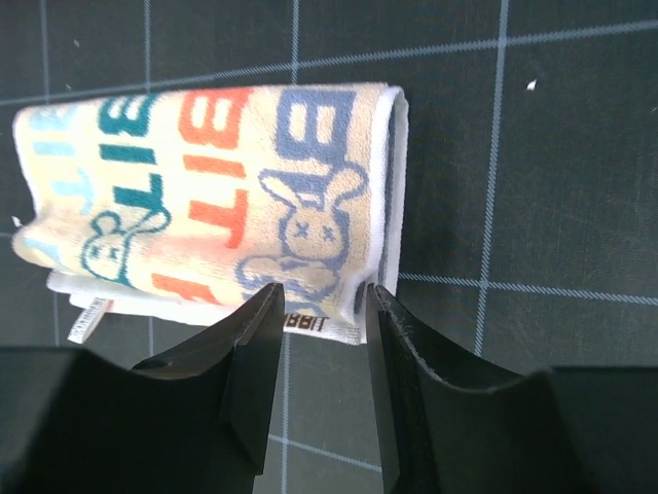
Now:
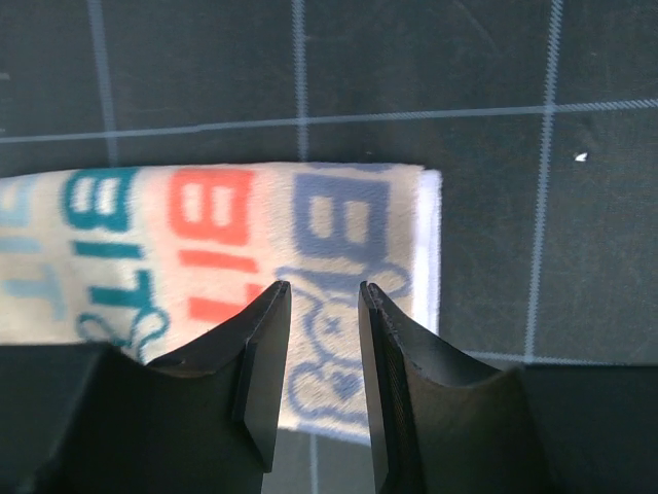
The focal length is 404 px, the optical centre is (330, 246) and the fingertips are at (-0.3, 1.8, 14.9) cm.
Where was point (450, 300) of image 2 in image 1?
[412, 225]
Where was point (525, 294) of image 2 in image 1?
[482, 218]
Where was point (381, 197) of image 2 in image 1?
[347, 102]
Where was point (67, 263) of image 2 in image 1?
[98, 166]
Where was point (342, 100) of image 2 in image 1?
[328, 45]
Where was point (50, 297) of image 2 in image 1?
[82, 197]
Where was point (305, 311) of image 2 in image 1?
[281, 215]
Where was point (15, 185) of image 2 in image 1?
[68, 103]
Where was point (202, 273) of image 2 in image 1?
[200, 176]
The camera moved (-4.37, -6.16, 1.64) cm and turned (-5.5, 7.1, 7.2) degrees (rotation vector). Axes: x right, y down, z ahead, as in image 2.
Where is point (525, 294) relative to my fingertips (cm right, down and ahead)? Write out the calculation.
Match in image 1: (482, 218)
Lens distortion: small
Without the rotation = (482, 218) rotated by (5.5, -7.1, -7.2) degrees = (422, 165)
Shift in y = 165 - 294 = -129 px
Pixels from centre = 165 - 246 = -81 px
Depth = (focal length * move down - pixels from centre * move ahead) / shift = (404 * (-6.16) - (-81) * 1.64) / (-129) = (-2488.64 - (-132.84)) / (-129) = -2355.8 / (-129) = 18.3 cm
Right of the camera = (x - centre x) * depth / focal length = (525 - 330) * 18.3 / 404 = 8.8 cm
Down from the camera = (y - centre y) * depth / focal length = (294 - 246) * 18.3 / 404 = 2.2 cm
From the fingertips = (right, down, depth) - fingertips = (8.8, 2.2, 18.3) - (-0.3, 1.8, 14.9) = (9.1, 0.4, 3.4) cm
Between the fingers? no
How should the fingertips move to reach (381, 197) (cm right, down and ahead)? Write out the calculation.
Match in image 1: (347, 102)
Lens distortion: small
Without the rotation = (347, 102) rotated by (5.5, -7.1, -7.2) degrees = (275, 58)
Shift in y = 58 - 197 = -139 px
Pixels from centre = 58 - 246 = -188 px
Depth = (focal length * move down - pixels from centre * move ahead) / shift = (404 * (-6.16) - (-188) * 1.64) / (-139) = (-2488.64 - (-308.32)) / (-139) = -2180.32 / (-139) = 15.7 cm
Right of the camera = (x - centre x) * depth / focal length = (381 - 330) * 15.7 / 404 = 2.0 cm
Down from the camera = (y - centre y) * depth / focal length = (197 - 246) * 15.7 / 404 = -1.9 cm
From the fingertips = (right, down, depth) - fingertips = (2.0, -1.9, 15.7) - (-0.3, 1.8, 14.9) = (2.3, -3.7, 0.8) cm
Between the fingers? no
